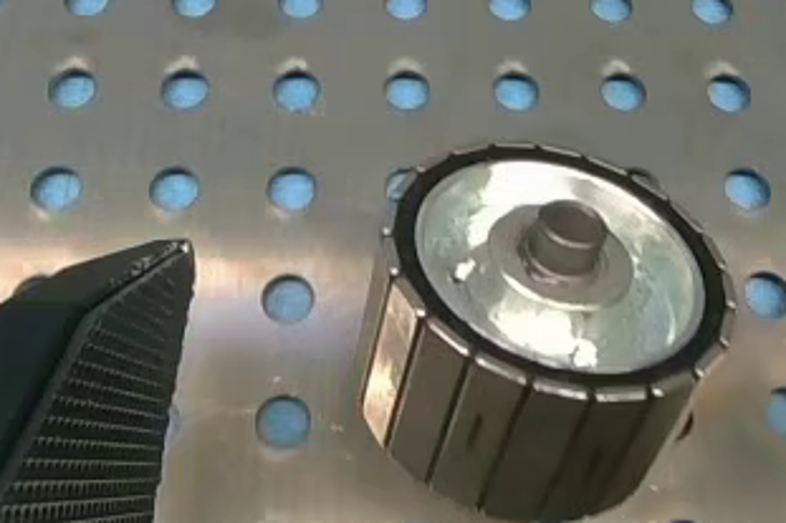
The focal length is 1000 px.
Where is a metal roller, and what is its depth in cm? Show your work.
Position in the image: (547, 314)
Edge pixels: (482, 509), (594, 160)
Span in pixels = sqrt((594 - 482)**2 + (509 - 160)**2) = 367 px
Real span ~ 4.4 cm
Distance from the camera = focal length * real span / span in pixels = 1000 * 4.4 / 367 = 12.0 cm
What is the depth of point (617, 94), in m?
0.165
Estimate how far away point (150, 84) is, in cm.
15.8
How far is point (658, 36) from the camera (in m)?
0.170
